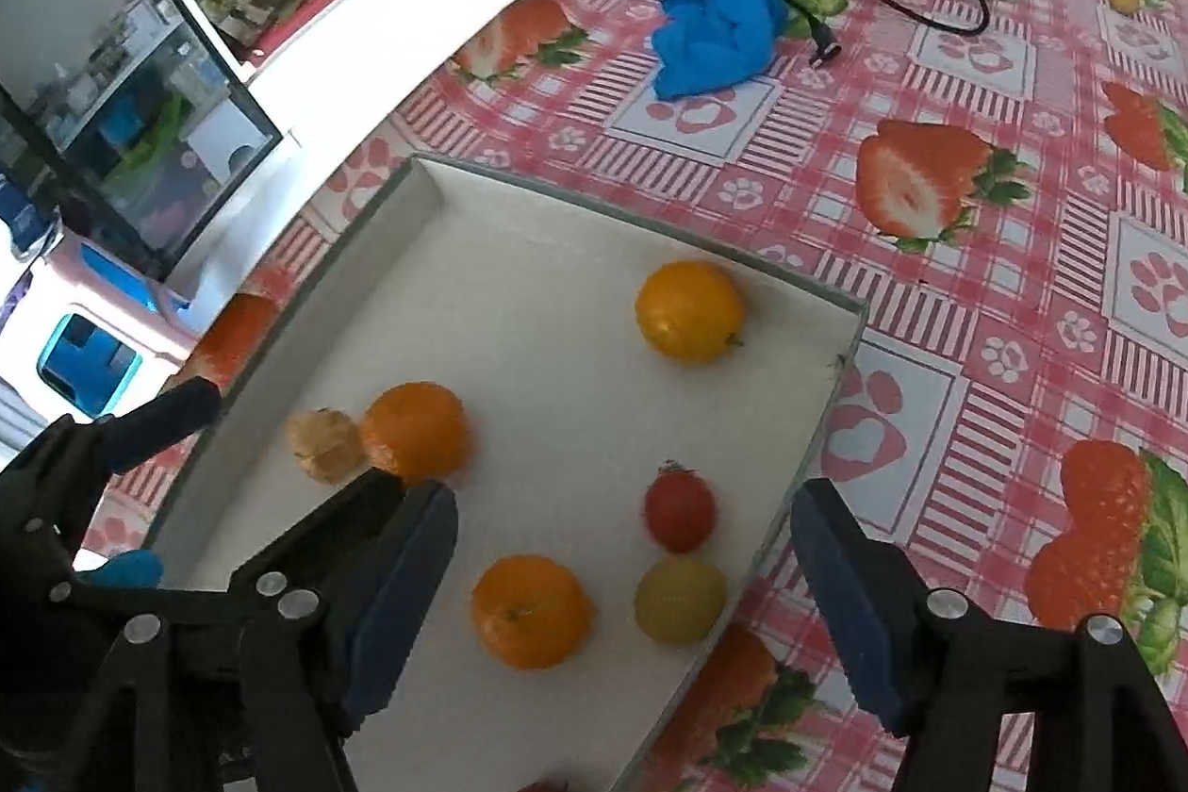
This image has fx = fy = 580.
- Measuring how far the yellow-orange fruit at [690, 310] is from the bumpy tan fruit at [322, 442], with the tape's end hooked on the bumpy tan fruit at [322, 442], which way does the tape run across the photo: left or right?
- right
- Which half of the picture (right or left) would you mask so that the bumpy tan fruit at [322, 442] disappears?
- left
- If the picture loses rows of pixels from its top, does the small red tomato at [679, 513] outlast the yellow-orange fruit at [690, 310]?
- yes
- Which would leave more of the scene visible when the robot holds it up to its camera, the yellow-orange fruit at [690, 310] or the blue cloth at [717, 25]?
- the yellow-orange fruit
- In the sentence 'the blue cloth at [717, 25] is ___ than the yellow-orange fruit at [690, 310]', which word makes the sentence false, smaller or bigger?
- smaller
